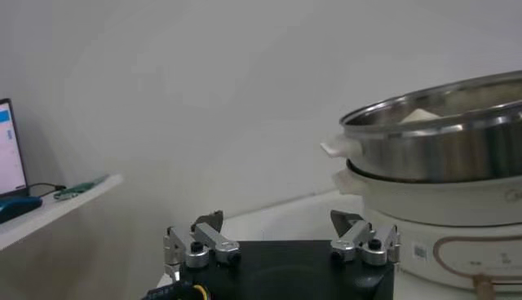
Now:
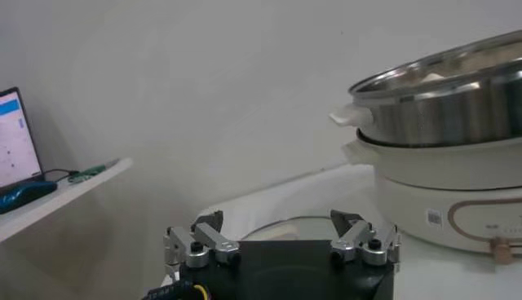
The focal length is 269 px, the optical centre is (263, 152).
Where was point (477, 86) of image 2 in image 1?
[461, 128]
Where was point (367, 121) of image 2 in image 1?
[357, 153]
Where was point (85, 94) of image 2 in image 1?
[79, 108]
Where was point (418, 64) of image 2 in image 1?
[405, 99]
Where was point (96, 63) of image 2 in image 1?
[93, 79]
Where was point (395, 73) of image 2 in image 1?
[384, 106]
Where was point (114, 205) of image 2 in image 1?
[99, 222]
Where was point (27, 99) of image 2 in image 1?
[17, 110]
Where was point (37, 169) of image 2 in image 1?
[22, 183]
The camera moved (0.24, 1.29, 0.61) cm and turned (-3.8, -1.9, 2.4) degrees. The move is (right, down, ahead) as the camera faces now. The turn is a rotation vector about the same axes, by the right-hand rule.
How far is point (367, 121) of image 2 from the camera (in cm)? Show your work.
Match in image 1: (357, 153)
Lens distortion: small
With the camera's turn undone = (357, 153) rotated by (3.8, 1.9, -2.4) degrees = (367, 131)
Shift in y = 131 - 121 = 10 px
Pixels from centre = 131 - 152 = -21 px
Depth = (focal length * move down - pixels from centre * move ahead) / shift = (269 * 1.29 - (-21) * 0.61) / 10 = (347.01 - (-12.81)) / 10 = 359.82 / 10 = 36.0 cm
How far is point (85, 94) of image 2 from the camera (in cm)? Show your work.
Match in image 1: (79, 108)
Lens distortion: small
With the camera's turn undone = (79, 108) rotated by (3.8, 1.9, -2.4) degrees = (88, 98)
Shift in y = 98 - 94 = 4 px, too small to triangulate
Depth by eye: about 70.4 cm
